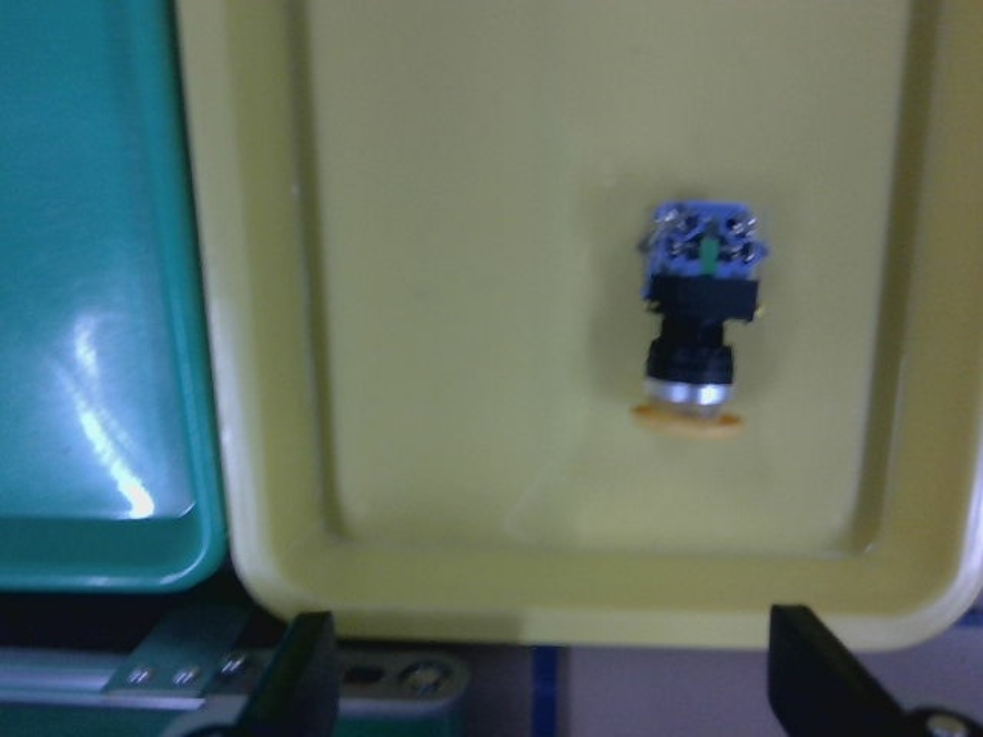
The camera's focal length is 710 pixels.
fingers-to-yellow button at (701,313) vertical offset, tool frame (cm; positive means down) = -6.7
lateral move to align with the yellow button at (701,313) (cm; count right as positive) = 5.4
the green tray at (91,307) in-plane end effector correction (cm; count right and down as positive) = [-16.1, -6.8]
